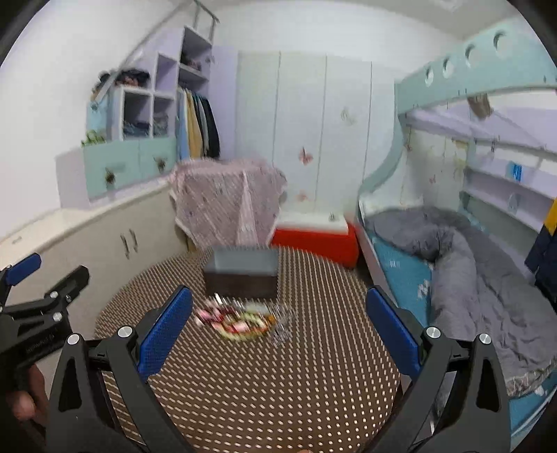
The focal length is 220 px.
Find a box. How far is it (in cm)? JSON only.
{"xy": [241, 275], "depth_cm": 37.2}
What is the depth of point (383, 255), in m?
1.126
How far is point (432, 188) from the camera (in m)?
1.604
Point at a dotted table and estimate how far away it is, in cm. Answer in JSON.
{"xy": [243, 390], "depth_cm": 21.9}
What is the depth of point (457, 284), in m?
0.577
